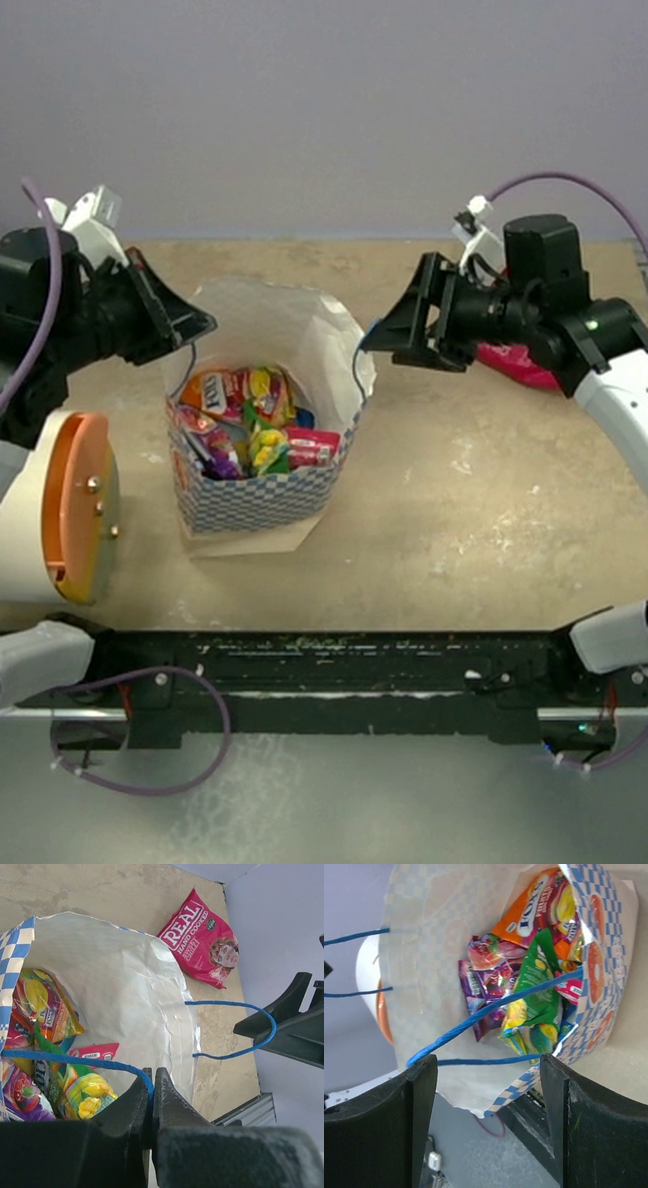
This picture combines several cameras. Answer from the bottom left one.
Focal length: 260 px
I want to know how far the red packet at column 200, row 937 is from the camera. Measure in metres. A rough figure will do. 0.65 m
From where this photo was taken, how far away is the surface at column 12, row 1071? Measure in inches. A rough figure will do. 12 in
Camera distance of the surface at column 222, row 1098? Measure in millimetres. 726 mm
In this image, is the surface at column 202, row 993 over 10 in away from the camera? Yep
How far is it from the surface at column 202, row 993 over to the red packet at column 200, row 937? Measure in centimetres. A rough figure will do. 15 cm
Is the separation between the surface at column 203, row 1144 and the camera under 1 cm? Nope
